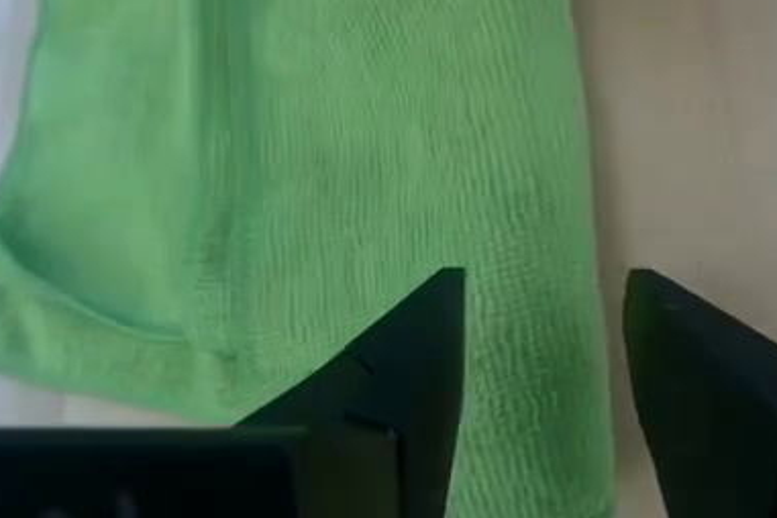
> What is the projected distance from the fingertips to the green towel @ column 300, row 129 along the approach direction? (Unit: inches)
Along the gripper's pointing direction, the green towel @ column 300, row 129 lies ahead of the fingertips by 2.8in.
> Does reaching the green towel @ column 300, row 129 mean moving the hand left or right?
From the hand's current position, the green towel @ column 300, row 129 is to the left.
